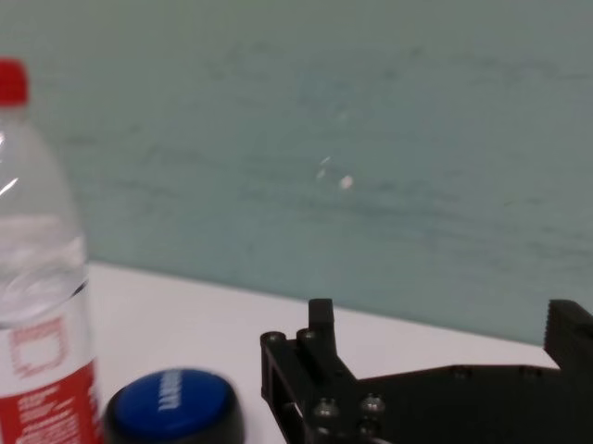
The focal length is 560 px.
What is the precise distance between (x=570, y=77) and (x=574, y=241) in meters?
0.12

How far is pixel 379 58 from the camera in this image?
46.7 centimetres

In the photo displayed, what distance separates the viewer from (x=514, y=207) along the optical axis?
45.1cm

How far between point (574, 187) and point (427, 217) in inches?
4.53

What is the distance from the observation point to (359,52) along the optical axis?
18.62 inches

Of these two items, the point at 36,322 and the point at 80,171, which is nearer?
the point at 36,322

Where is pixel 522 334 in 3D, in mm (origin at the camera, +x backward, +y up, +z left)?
(-476, -88, -183)

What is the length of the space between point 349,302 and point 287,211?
0.353ft

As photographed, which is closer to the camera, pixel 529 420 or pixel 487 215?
pixel 529 420

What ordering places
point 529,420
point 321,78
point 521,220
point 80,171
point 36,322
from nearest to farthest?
point 529,420, point 36,322, point 521,220, point 321,78, point 80,171

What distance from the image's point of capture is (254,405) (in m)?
0.39

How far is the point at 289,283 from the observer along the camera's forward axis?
0.57 metres

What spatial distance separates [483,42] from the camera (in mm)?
428

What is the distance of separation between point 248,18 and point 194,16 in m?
0.06

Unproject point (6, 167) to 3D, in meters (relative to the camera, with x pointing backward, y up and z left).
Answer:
(-0.235, 0.026, 0.123)

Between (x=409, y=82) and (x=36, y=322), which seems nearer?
(x=36, y=322)

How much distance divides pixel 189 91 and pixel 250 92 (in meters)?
0.07

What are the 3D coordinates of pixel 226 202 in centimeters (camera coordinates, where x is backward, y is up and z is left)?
(-57.7, 2.9, 8.1)

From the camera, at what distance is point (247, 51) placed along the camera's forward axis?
520mm

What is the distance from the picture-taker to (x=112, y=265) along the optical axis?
0.67 m

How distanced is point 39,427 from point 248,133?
351 millimetres

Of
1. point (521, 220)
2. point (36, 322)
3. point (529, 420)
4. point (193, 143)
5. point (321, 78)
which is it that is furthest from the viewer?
point (193, 143)

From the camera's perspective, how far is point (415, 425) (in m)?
0.10
